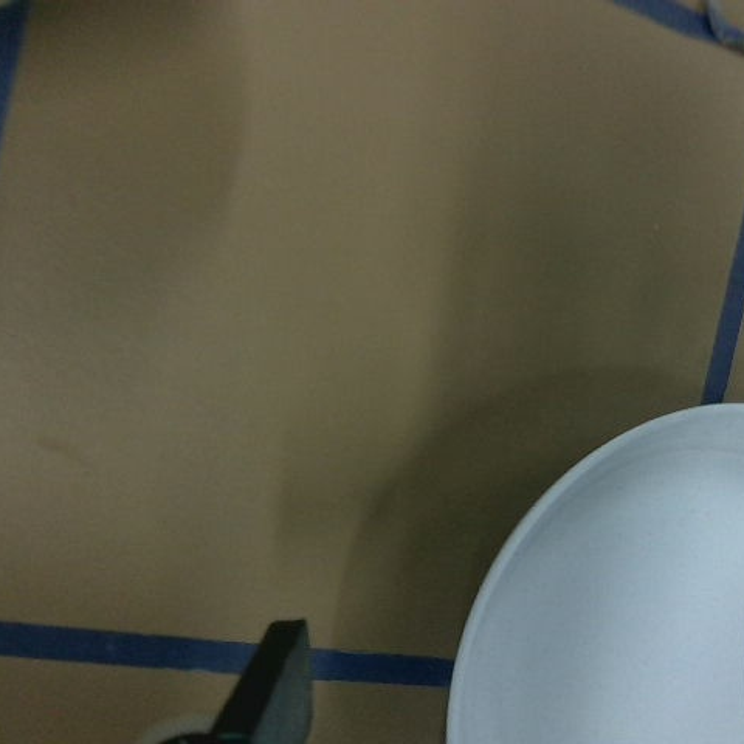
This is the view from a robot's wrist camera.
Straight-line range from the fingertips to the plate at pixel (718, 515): 0.139 m.
